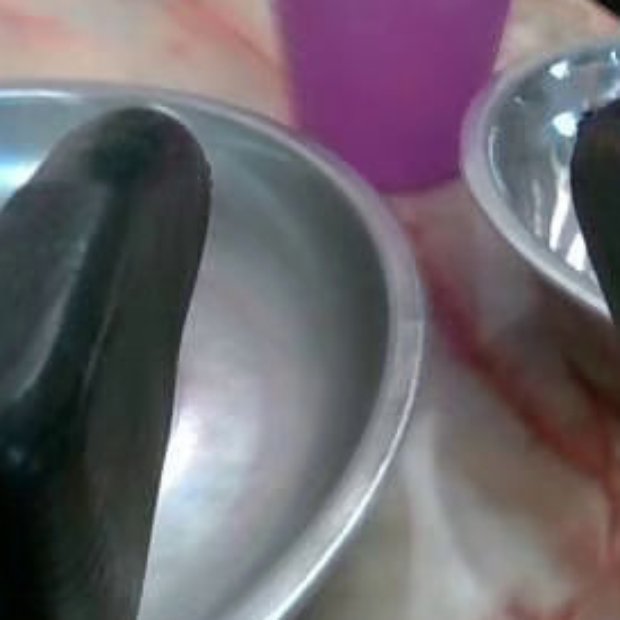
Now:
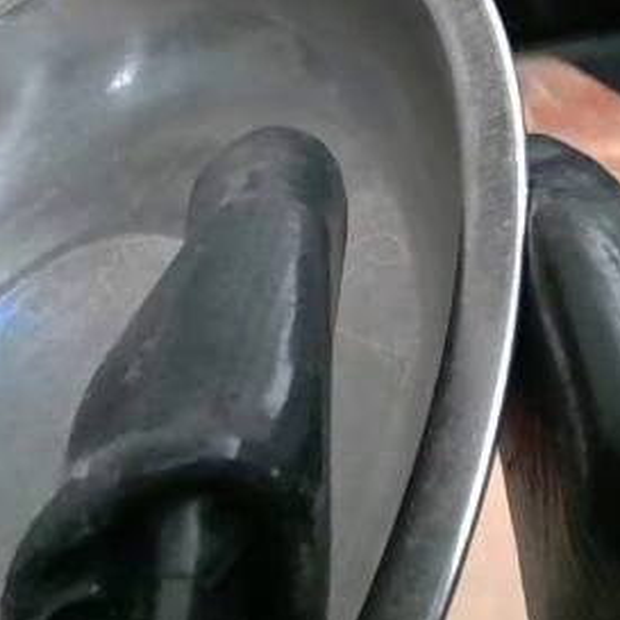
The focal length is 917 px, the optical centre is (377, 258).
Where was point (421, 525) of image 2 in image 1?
on the gripper
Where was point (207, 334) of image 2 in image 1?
on the gripper
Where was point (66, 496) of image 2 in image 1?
on the gripper
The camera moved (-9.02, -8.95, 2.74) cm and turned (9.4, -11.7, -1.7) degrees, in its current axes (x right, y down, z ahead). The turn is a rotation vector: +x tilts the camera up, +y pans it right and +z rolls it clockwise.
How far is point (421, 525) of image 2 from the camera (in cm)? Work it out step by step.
Same point in image 1: it moves with the camera, so can't triangulate
Estimated depth ≈ 6.3 cm
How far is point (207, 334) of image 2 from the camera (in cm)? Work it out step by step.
Same point in image 1: it moves with the camera, so can't triangulate
Estimated depth ≈ 6.4 cm
